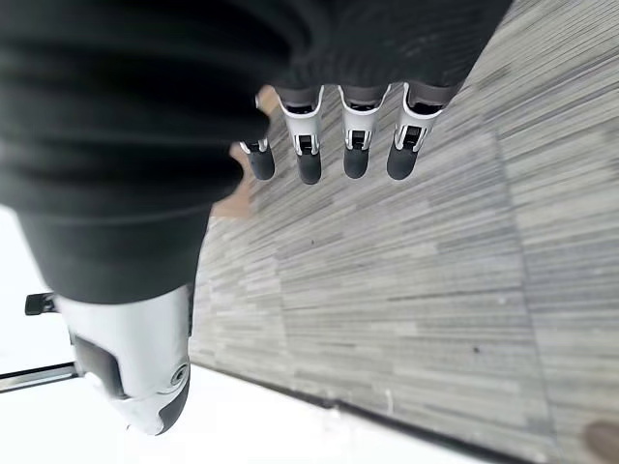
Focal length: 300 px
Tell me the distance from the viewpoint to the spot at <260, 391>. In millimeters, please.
1284
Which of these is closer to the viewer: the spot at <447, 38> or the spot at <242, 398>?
spot at <447, 38>
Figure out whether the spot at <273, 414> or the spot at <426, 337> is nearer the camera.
spot at <426, 337>
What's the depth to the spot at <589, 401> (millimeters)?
494
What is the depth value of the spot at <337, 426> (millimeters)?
867
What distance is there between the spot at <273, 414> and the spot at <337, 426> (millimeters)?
260
